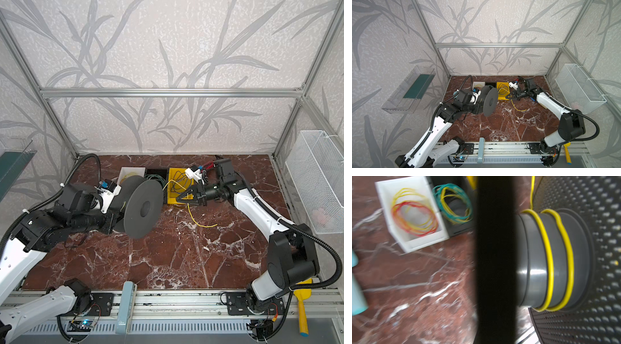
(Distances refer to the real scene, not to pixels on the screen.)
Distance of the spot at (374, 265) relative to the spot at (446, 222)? The spot at (446, 222) and the spot at (374, 265) sit about 23.5 centimetres from each other.
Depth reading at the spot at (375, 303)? The camera depth at the spot at (375, 303) is 30.5 centimetres.
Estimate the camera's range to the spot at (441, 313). From the lens, the spot at (441, 313) is about 32.3 centimetres away.
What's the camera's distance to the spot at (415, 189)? From the viewpoint of this photo, the spot at (415, 189) is 32.8 centimetres away.
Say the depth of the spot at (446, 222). The camera is separated from the spot at (446, 222) by 31.1 centimetres.
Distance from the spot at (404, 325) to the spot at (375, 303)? The 3D distance between the spot at (375, 303) and the spot at (404, 325) comes to 9.5 centimetres.
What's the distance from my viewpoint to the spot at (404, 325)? The image puts the spot at (404, 325) at a depth of 30.4 centimetres.
